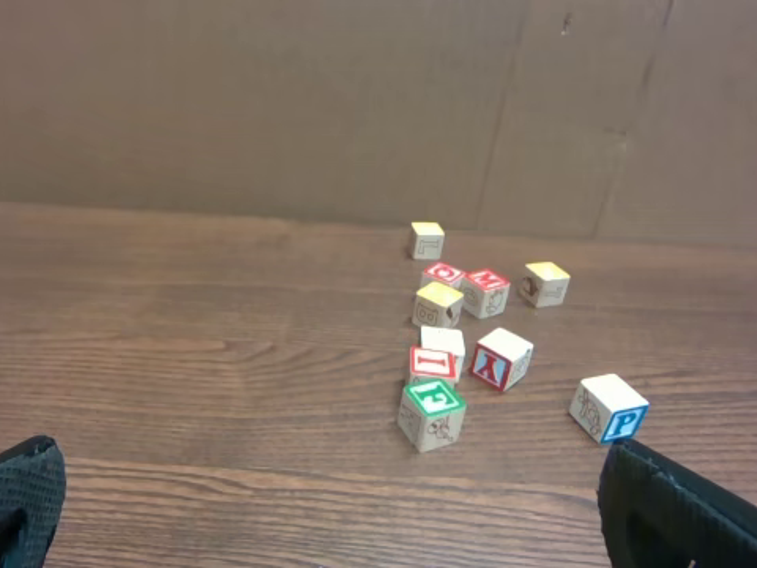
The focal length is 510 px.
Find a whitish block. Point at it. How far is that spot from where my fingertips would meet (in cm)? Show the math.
Where the fingertips would meet: pixel (320, 466), depth ≈ 9.5 cm
Whitish block: pixel (609, 409), depth ≈ 31.9 cm
Forward = object depth - fingertip depth = 31.9 - 9.5 = 22.4 cm
Right of the fingertips ≈ 17.9 cm
Down from the fingertips ≈ 4.4 cm
Total distance = sqrt(forward^2 + right^2 + down^2) = sqrt(22.4^2 + 17.9^2 + 4.4^2) = 29.0 cm
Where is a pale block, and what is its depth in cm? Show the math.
Location: (503, 352)
Opposite edges: (489, 383), (514, 333)
Size in pixels = sqrt((514 - 489)^2 + (383 - 333)^2) = 56 px
Real size ≈ 4.1 cm
Distance from the camera = focal length * real size / size in pixels = 510 * 4.1 / 56 = 37.3 cm
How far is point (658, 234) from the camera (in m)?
0.619
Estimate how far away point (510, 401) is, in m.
0.362
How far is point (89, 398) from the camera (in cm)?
34.1
